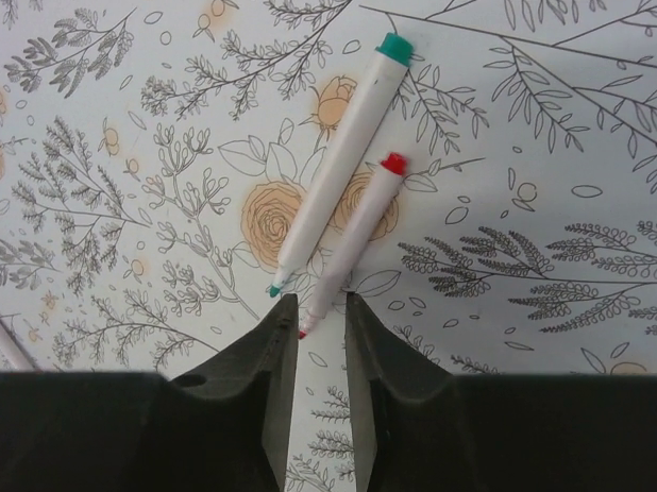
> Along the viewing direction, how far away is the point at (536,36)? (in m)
0.125m.
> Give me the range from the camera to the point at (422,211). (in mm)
151mm.
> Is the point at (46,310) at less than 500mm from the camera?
Yes.
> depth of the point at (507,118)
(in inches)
5.2in.
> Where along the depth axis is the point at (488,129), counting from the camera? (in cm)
13.5cm.
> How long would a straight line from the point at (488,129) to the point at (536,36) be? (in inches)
1.1in.
